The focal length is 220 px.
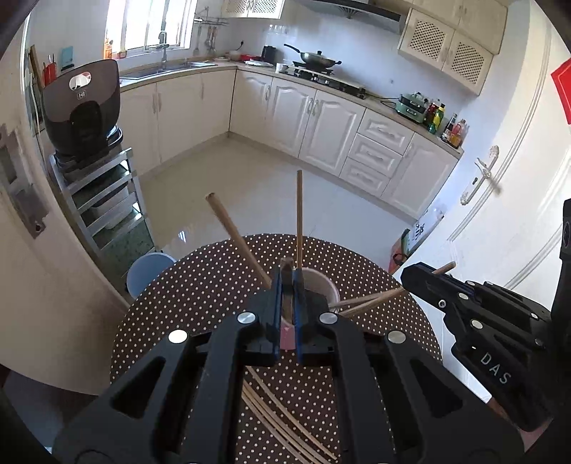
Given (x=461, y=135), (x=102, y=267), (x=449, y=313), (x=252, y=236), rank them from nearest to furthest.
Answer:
(x=449, y=313)
(x=252, y=236)
(x=102, y=267)
(x=461, y=135)

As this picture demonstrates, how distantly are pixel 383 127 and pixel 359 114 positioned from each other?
0.203 metres

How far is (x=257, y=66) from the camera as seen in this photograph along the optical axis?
1.674 meters

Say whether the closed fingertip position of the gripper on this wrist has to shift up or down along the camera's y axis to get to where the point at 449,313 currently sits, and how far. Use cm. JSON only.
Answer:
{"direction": "down", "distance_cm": 2.0}

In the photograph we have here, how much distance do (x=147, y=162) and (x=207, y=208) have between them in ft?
2.051

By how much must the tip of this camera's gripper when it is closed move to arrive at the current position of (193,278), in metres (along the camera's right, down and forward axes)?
(-0.153, 0.062, 0.198)

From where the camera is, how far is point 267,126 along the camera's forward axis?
6.101 ft

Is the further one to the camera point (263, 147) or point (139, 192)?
point (263, 147)

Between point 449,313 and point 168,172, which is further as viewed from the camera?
point 168,172

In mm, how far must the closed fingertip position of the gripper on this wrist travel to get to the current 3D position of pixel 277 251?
272

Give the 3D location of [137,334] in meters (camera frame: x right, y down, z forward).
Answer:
(-0.220, 0.170, 0.234)

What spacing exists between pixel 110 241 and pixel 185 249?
1.538 ft

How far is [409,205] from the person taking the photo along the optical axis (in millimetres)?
1607

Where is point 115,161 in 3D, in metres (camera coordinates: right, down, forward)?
(-0.581, -0.195, 0.553)

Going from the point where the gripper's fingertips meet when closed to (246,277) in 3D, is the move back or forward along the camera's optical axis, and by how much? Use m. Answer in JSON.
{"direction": "forward", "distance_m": 0.224}

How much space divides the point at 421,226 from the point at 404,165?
0.591 meters

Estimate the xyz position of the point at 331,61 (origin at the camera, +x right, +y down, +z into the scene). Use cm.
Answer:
(37.3, -133.5, 148.1)

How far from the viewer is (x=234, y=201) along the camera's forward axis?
1429 mm

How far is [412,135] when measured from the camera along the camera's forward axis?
1303 mm

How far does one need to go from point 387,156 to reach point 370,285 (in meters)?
1.394

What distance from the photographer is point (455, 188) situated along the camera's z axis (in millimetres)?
1036

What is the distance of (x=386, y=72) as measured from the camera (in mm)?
1485

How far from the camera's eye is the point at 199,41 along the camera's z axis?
156.5 cm

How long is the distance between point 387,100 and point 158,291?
2.096m

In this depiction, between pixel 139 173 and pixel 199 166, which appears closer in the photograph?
pixel 139 173

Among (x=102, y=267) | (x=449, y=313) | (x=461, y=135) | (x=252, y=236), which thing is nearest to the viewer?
(x=449, y=313)

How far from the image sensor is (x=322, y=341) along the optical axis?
0.067 meters
